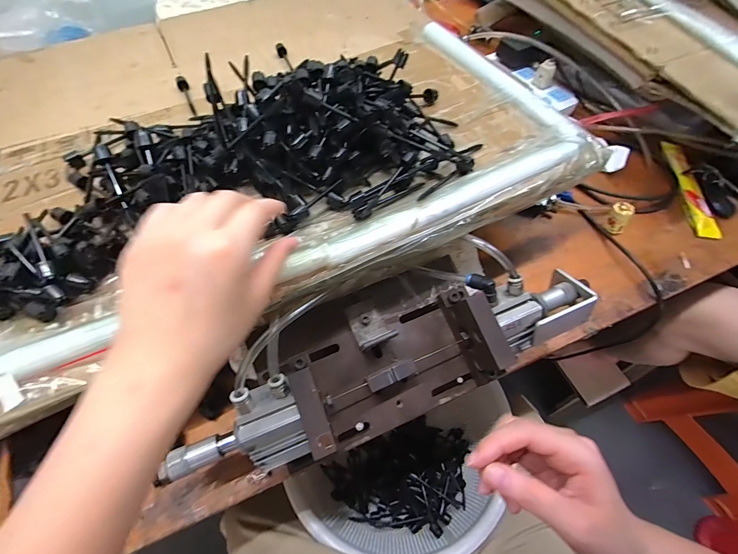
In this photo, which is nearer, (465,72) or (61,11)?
(465,72)

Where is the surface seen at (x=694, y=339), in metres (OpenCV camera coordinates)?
(0.547, 0.105, 0.565)

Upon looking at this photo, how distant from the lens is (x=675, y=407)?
895 millimetres

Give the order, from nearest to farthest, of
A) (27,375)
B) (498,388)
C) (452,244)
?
(27,375) < (452,244) < (498,388)

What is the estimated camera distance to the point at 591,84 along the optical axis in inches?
24.82

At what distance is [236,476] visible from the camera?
339mm

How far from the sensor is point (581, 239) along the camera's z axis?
0.483 metres

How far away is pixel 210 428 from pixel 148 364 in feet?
0.797

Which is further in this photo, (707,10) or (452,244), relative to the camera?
(707,10)

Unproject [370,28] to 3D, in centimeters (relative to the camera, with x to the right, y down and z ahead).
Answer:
(0.3, -40.1, 54.3)

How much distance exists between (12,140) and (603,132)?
86.5 centimetres

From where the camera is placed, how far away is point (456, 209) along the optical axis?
0.328 m

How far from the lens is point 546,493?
213 mm

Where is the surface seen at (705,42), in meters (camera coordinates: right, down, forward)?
(0.502, -0.349, 0.499)

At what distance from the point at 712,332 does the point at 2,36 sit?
1.240 metres

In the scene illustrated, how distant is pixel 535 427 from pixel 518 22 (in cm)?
86.9

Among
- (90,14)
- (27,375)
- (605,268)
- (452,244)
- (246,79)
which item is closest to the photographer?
(27,375)

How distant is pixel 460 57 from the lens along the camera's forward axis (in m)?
0.476

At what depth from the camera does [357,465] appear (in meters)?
0.587

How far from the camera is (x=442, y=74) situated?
1.516ft

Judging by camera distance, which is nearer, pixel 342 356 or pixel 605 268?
pixel 342 356

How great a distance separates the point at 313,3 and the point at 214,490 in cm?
75.0

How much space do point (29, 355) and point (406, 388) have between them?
31.6 centimetres
